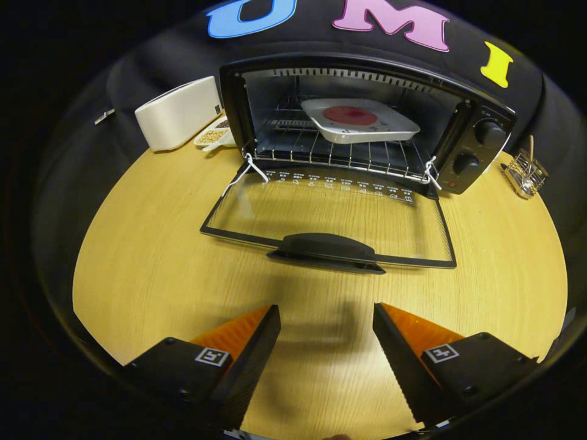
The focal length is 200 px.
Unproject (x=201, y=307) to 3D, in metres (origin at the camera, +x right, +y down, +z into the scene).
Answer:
(-0.109, 0.109, 0.190)

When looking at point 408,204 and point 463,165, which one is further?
point 408,204

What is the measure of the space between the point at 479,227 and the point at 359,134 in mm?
242

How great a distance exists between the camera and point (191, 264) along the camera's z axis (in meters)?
0.220

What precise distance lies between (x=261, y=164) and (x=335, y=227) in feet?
0.449

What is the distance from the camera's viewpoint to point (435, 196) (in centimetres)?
19.9

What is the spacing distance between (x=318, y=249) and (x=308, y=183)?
0.459 feet

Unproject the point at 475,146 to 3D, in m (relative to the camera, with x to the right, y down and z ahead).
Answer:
(0.208, -0.107, 0.147)

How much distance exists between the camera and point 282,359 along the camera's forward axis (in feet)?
0.498

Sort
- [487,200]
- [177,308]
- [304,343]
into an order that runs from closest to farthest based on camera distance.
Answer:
[304,343], [177,308], [487,200]

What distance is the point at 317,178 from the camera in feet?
0.913

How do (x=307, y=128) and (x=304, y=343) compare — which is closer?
(x=304, y=343)

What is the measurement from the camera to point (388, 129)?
0.217 meters

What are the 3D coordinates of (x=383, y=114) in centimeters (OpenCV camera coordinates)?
(13.1, -19.2, 24.8)

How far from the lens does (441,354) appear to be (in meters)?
0.048

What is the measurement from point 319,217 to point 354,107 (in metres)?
0.217

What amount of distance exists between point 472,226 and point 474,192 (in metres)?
0.096

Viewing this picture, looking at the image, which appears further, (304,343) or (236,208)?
(236,208)

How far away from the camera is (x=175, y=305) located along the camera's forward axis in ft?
0.626

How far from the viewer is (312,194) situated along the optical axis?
0.871 ft

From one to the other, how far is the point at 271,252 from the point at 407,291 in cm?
15.6

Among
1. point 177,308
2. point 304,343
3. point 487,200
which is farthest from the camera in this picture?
point 487,200

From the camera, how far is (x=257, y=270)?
8.34 inches
